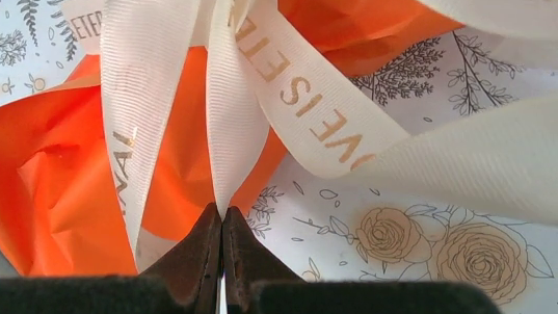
Would you say the paper @ (50, 184) is less than 20 centimetres from the gripper's fingertips?
Answer:
Yes.
